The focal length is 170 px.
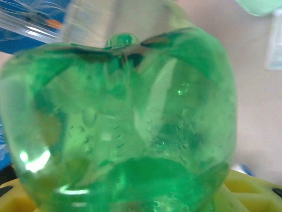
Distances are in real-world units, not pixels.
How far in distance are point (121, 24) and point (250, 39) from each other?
275mm

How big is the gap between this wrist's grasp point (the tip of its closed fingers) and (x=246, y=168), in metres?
0.279

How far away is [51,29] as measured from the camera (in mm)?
753

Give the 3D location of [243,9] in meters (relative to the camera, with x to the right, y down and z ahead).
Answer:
(0.217, -0.202, 0.359)

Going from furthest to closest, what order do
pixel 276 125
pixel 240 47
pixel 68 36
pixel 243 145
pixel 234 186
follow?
pixel 68 36
pixel 240 47
pixel 243 145
pixel 276 125
pixel 234 186

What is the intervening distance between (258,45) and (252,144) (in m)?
0.185

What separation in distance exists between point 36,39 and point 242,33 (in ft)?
2.578

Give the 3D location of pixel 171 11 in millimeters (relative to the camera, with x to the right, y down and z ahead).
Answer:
(47, -138, 254)

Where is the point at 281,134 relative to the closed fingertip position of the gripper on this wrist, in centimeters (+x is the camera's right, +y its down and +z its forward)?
(22.8, 1.2, 18.3)

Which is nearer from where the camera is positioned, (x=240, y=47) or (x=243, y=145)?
(x=243, y=145)

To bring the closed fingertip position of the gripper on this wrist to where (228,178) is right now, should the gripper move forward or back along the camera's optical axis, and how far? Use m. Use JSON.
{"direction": "back", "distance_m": 0.022}

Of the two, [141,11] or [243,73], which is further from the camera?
[141,11]

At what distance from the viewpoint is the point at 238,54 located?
35.2 cm

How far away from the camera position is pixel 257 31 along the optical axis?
1.084ft

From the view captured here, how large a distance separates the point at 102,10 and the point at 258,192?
418mm

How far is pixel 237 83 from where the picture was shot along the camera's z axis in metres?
0.345

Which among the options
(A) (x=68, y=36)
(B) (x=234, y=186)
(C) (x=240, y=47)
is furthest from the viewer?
(A) (x=68, y=36)

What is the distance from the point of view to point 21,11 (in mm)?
660

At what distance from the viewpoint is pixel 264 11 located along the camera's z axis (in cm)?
30.9

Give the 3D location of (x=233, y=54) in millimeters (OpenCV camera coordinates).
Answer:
(196, -107, 361)

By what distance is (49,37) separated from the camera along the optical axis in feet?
2.536

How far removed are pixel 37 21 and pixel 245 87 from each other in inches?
31.50

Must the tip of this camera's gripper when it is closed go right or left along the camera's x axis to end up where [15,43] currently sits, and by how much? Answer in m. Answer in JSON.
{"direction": "left", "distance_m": 0.514}

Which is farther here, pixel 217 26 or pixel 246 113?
pixel 217 26

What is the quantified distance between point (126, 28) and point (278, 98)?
341 millimetres

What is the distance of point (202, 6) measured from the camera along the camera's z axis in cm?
44.7

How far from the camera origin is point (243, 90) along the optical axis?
0.334 meters
